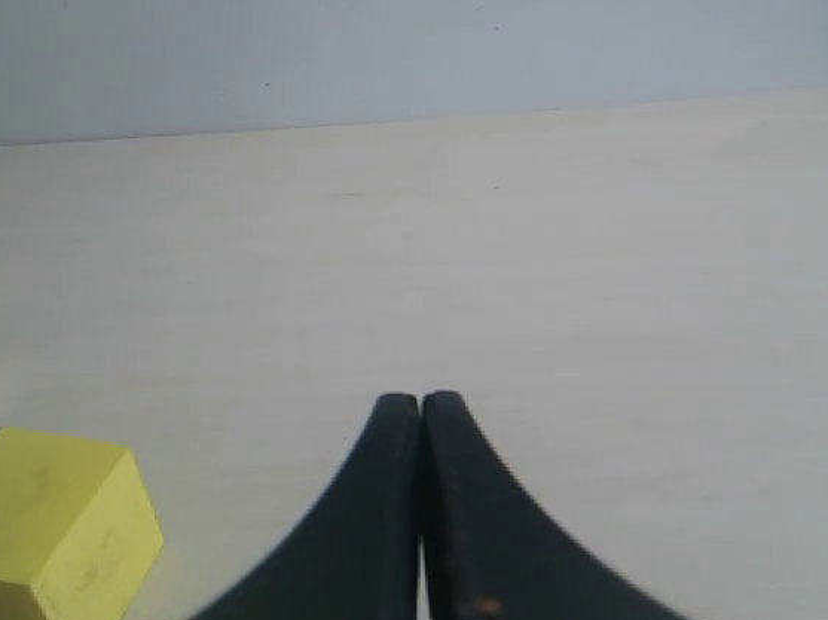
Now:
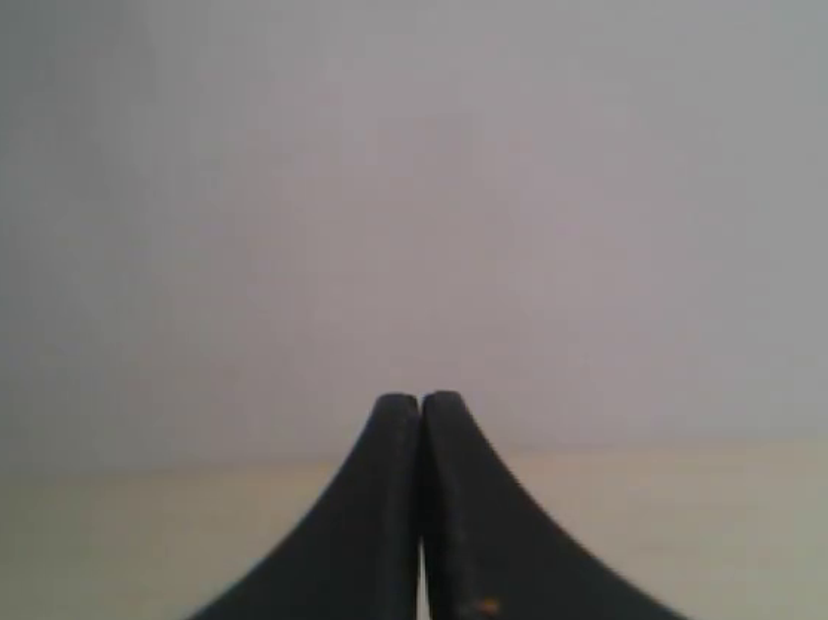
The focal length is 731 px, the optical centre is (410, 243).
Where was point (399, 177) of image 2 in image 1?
out of view
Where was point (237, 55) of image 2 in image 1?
out of view
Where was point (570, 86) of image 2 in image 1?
out of view
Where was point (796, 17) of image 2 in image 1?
out of view
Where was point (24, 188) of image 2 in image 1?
out of view
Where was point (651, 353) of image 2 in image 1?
[362, 0]
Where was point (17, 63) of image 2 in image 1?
out of view
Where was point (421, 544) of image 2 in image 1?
on the gripper
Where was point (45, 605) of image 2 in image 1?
out of view
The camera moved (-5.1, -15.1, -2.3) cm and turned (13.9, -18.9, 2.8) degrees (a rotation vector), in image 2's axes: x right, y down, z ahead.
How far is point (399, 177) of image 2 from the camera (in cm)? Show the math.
Same point in image 1: out of view, so can't triangulate
Depth ~ 63.6 cm
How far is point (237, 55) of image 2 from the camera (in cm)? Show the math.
Same point in image 1: out of view, so can't triangulate
Depth ~ 62.9 cm
